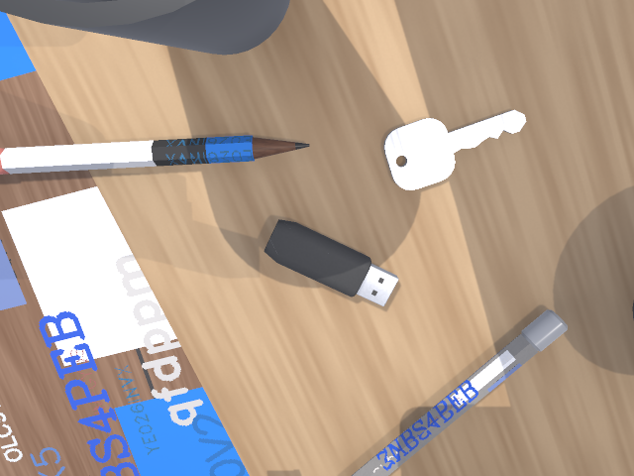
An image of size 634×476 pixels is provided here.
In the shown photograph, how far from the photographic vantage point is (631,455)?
0.207 meters

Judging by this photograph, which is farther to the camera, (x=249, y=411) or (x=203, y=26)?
(x=249, y=411)

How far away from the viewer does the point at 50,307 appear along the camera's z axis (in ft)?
0.622

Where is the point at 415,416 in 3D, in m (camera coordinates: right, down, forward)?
(0.040, 0.072, 0.201)

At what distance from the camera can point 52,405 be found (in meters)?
0.199

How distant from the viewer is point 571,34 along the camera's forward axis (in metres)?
0.169

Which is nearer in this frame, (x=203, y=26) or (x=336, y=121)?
(x=203, y=26)

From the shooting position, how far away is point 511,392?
0.199 m

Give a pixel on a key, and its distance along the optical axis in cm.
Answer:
(439, 147), 17.4 cm

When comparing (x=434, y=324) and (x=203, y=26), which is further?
(x=434, y=324)

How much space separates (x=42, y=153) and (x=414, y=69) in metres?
0.130

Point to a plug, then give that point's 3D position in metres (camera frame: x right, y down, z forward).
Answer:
(329, 262), at (0.004, 0.009, 0.176)

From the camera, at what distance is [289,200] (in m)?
0.181

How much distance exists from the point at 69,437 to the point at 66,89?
13.7cm

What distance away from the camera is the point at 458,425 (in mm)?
203

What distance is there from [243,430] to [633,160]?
0.181 metres

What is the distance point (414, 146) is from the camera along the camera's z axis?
0.570 ft

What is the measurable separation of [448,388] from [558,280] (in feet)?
0.196

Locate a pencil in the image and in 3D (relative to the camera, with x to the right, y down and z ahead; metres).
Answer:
[141,154], at (-0.060, -0.028, 0.168)

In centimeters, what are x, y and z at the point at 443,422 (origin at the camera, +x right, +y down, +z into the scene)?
(4.9, 7.1, 19.2)
